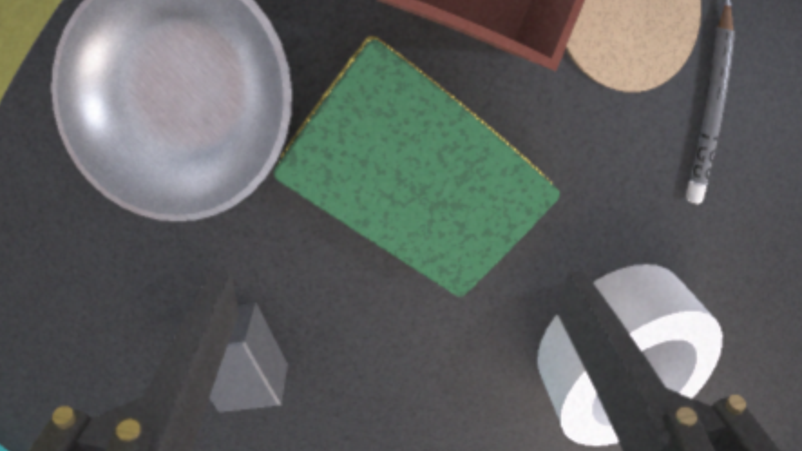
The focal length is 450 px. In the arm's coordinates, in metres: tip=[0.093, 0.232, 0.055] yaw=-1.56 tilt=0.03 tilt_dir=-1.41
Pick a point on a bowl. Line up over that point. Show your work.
Bowl: at (171, 93)
Going straight down, the gripper lands at: (386, 188)
Error right in the image: about -0.098 m
Error up in the image: about 0.039 m
Image right, in the arm's axes = (cos(yaw), sin(yaw)) = (cos(-1.56), sin(-1.56)) = (0.011, -1.000)
Image up, in the arm's axes = (-sin(yaw), cos(yaw)) = (1.000, 0.011)
Move = error right * image right + error up * image up = -0.098 * (0.011, -1.000) + 0.039 * (1.000, 0.011) = (0.038, 0.098) m
Goal = tip + move = (0.093, 0.232) + (0.038, 0.098) = (0.131, 0.330) m
Length of the move = sqrt(0.038^2 + 0.098^2) = 0.105 m
Already lined up (within 0.02 m)? 0.105 >= 0.02, so no
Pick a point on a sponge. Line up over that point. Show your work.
Sponge: at (413, 171)
Going straight down, the gripper lands at: (386, 188)
Error right in the image: about 0.010 m
Error up in the image: about 0.008 m
Image right, in the arm's axes = (cos(yaw), sin(yaw)) = (cos(-1.56), sin(-1.56)) = (0.011, -1.000)
Image up, in the arm's axes = (-sin(yaw), cos(yaw)) = (1.000, 0.011)
Move = error right * image right + error up * image up = 0.010 * (0.011, -1.000) + 0.008 * (1.000, 0.011) = (0.008, -0.010) m
Goal = tip + move = (0.093, 0.232) + (0.008, -0.010) = (0.101, 0.222) m
Length of the move = sqrt(0.008^2 + (-0.010)^2) = 0.013 m
Already lined up (within 0.02 m)? 0.013 < 0.02, so yes
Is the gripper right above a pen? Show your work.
Pen: at (712, 105)
Going straight down, the gripper lands at: (386, 188)
Error right in the image: about 0.175 m
Error up in the image: about 0.043 m
Image right, in the arm's axes = (cos(yaw), sin(yaw)) = (cos(-1.56), sin(-1.56)) = (0.011, -1.000)
Image up, in the arm's axes = (-sin(yaw), cos(yaw)) = (1.000, 0.011)
Move = error right * image right + error up * image up = 0.175 * (0.011, -1.000) + 0.043 * (1.000, 0.011) = (0.045, -0.175) m
Goal = tip + move = (0.093, 0.232) + (0.045, -0.175) = (0.138, 0.057) m
Length of the move = sqrt(0.045^2 + (-0.175)^2) = 0.181 m
Lined up (within 0.02 m)? 0.181 >= 0.02, so no
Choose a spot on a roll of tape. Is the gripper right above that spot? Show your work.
Roll of tape: at (650, 323)
Going straight down, the gripper lands at: (386, 188)
Error right in the image: about 0.138 m
Error up in the image: about -0.064 m
Image right, in the arm's axes = (cos(yaw), sin(yaw)) = (cos(-1.56), sin(-1.56)) = (0.011, -1.000)
Image up, in the arm's axes = (-sin(yaw), cos(yaw)) = (1.000, 0.011)
Move = error right * image right + error up * image up = 0.138 * (0.011, -1.000) + (-0.064) * (1.000, 0.011) = (-0.062, -0.139) m
Goal = tip + move = (0.093, 0.232) + (-0.062, -0.139) = (0.031, 0.093) m
Length of the move = sqrt((-0.062)^2 + (-0.139)^2) = 0.152 m
Lined up (within 0.02 m)? 0.152 >= 0.02, so no
